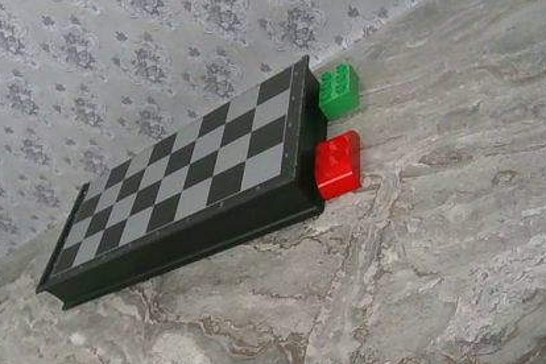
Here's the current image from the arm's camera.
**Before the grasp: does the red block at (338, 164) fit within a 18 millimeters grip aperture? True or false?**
false

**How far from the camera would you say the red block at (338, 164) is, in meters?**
0.414 meters

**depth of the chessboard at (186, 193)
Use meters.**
0.502 meters

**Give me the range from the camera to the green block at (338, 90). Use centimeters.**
47.4 centimeters

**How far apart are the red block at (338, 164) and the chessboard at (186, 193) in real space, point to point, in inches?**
6.1 inches

